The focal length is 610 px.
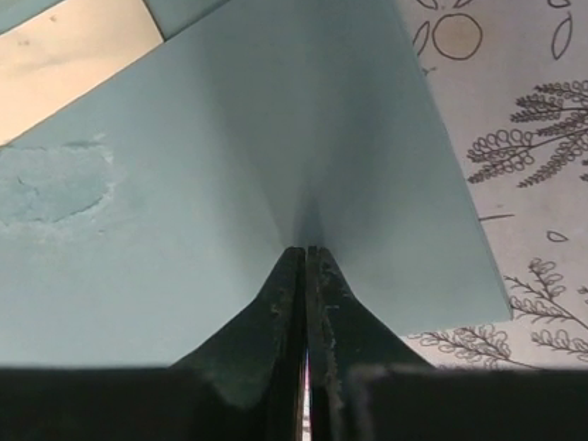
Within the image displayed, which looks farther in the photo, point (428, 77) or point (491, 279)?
point (491, 279)

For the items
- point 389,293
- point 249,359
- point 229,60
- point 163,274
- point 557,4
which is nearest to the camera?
point 249,359

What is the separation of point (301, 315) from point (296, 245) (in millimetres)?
47

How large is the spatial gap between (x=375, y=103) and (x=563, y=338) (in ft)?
0.24

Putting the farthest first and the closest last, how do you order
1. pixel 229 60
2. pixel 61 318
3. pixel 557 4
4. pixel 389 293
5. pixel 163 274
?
pixel 61 318 > pixel 163 274 > pixel 389 293 > pixel 229 60 > pixel 557 4

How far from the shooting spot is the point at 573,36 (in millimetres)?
108

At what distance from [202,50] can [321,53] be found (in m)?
0.03

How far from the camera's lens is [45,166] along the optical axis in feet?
0.52

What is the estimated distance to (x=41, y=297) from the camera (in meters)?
0.19

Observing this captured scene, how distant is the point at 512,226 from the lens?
13.2 cm

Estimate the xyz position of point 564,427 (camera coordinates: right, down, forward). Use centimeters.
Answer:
(1.4, 1.1, 3.2)

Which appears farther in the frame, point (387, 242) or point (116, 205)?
point (116, 205)

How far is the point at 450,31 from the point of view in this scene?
4.49 inches

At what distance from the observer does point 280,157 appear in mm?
136

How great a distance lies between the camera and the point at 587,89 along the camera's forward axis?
11.2cm

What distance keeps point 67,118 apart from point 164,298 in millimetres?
59

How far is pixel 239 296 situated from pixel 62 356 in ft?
0.25

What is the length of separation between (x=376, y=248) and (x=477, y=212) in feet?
0.08

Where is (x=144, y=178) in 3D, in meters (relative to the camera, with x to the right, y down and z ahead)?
(-0.037, -0.011, 0.154)

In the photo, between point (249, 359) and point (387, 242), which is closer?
point (249, 359)

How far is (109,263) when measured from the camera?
0.17 metres

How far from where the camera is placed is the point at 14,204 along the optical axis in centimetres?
16.9

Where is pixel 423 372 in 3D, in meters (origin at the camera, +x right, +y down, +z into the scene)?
(0.007, 0.008, 0.034)
